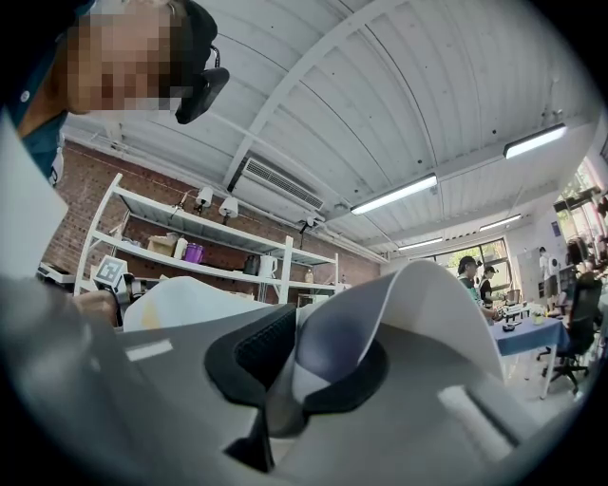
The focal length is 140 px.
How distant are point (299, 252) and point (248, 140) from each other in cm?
145.1

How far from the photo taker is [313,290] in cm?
251.3

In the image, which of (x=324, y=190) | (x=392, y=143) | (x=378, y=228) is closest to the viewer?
(x=392, y=143)

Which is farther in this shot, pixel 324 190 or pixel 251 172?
pixel 324 190

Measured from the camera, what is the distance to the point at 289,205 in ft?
7.035

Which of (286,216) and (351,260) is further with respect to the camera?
(351,260)

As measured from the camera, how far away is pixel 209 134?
4.317ft

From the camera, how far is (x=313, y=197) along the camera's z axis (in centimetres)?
207.6

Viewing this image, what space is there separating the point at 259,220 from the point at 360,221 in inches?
84.13

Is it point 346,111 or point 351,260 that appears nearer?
point 346,111

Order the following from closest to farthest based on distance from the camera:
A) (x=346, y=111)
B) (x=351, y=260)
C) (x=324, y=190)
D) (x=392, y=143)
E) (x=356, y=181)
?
1. (x=346, y=111)
2. (x=392, y=143)
3. (x=356, y=181)
4. (x=324, y=190)
5. (x=351, y=260)

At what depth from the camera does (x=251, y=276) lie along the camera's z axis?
4.480ft

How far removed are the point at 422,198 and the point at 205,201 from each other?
323.4 centimetres

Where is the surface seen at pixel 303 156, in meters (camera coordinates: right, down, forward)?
(-0.008, -1.050, 1.653)

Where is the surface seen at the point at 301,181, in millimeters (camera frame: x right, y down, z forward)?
(-39, -883, 2096)

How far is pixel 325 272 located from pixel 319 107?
2788mm

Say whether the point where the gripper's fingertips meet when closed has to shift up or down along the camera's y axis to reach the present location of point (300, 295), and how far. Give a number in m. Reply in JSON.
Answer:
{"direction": "down", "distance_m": 0.839}

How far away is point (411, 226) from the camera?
296.8cm

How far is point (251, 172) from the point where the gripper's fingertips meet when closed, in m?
1.813

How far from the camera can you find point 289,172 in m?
1.926

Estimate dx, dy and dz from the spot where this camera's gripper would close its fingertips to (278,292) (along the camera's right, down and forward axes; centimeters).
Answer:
(-28.9, 57.0, 149.7)

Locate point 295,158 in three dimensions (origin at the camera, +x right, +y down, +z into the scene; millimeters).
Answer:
(-105, -1045, 1689)

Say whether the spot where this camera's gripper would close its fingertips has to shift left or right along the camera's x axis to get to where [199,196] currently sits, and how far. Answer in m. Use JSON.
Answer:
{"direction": "left", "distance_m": 1.083}

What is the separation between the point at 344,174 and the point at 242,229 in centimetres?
169.8

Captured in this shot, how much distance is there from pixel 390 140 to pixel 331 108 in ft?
2.483

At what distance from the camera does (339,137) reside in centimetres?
136.5

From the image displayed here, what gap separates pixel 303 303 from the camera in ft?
6.940
